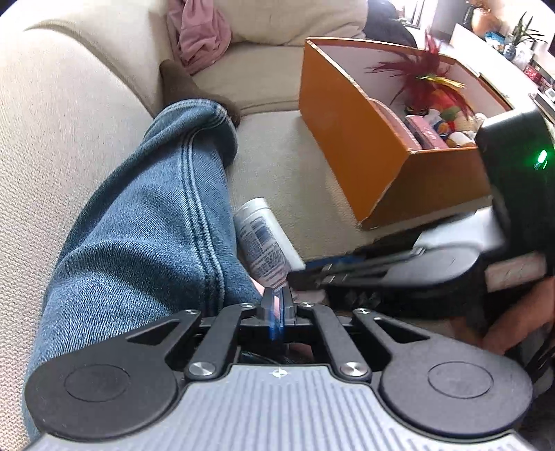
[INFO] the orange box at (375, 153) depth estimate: 19.9 cm
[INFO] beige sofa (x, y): (271, 146)
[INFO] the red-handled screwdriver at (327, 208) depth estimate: not in view
